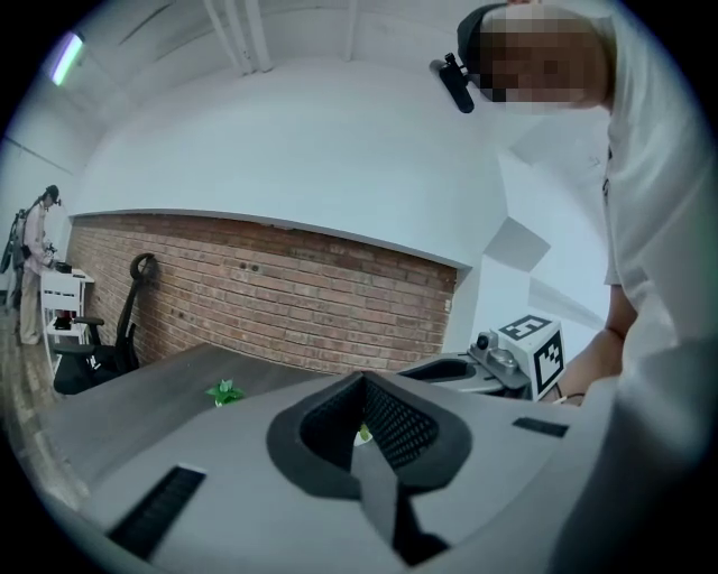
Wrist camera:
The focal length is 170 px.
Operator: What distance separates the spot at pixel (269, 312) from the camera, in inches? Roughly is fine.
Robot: 30 inches
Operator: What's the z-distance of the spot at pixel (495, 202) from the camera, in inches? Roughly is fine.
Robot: 24 inches
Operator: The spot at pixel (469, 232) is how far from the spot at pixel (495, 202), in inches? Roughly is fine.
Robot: 8 inches
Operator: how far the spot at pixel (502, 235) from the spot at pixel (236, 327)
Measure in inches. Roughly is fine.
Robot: 53 inches
